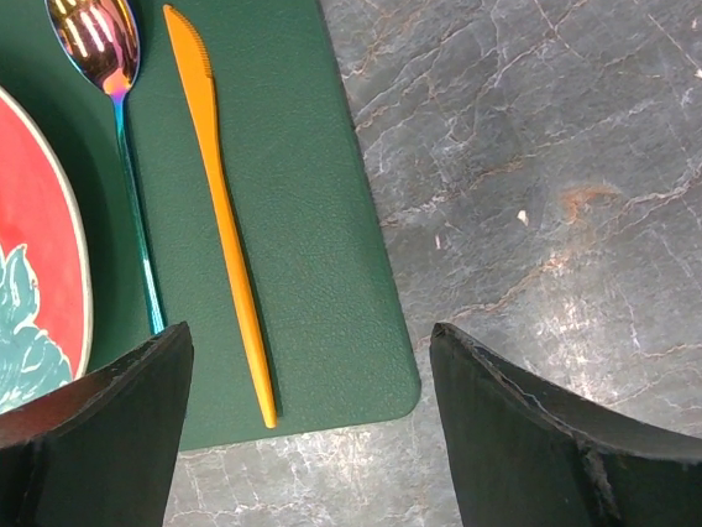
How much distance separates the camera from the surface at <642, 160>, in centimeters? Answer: Depth: 19.7 centimeters.
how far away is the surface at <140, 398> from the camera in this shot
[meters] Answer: I'd say 0.101 meters.
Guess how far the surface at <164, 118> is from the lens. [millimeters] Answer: The surface at <164, 118> sits about 237 millimeters away.
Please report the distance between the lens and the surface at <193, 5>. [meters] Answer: Depth: 0.226 meters.
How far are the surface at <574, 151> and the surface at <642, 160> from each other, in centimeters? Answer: The distance is about 2.3 centimeters.
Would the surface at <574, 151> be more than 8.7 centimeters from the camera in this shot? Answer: yep
